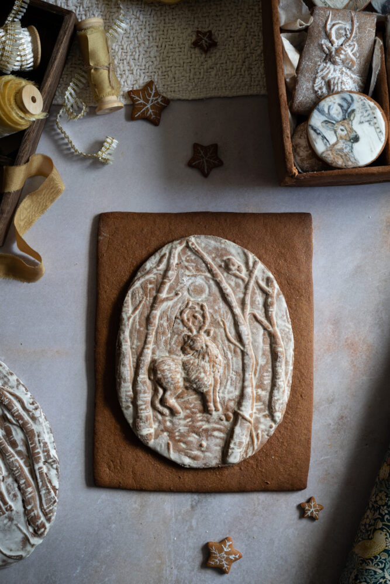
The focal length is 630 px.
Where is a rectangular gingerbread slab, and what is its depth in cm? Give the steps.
Pixel: (112, 289)
Edges: (196, 490), (208, 215)
Size in the image = √((208 - 196)² + (490 - 215)²) = 275 px
Real size ≈ 20.4 cm
Depth = focal length × real size / size in the image = 630 × 20.4 / 275 = 46.7 cm
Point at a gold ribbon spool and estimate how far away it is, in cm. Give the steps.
Pixel: (99, 64)
Edges: (87, 18), (110, 112)
Size in the image = √((110 - 87)² + (112 - 18)²) = 97 px
Real size ≈ 7.0 cm
Depth = focal length × real size / size in the image = 630 × 7.0 / 97 = 45.5 cm
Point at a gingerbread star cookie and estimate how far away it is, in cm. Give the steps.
Pixel: (148, 103)
Edges: (142, 87), (156, 125)
Size in the image = √((156 - 142)² + (125 - 87)²) = 40 px
Real size ≈ 3.0 cm
Depth = focal length × real size / size in the image = 630 × 3.0 / 40 = 47.2 cm
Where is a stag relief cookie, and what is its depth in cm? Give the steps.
Pixel: (204, 353)
Edges: (203, 235), (204, 466)
Size in the image = √((204 - 203)² + (466 - 235)²) = 231 px
Real size ≈ 16.6 cm
Depth = focal length × real size / size in the image = 630 × 16.6 / 231 = 45.3 cm
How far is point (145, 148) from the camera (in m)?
0.481
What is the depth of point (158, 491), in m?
0.463
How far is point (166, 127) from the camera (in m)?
0.483
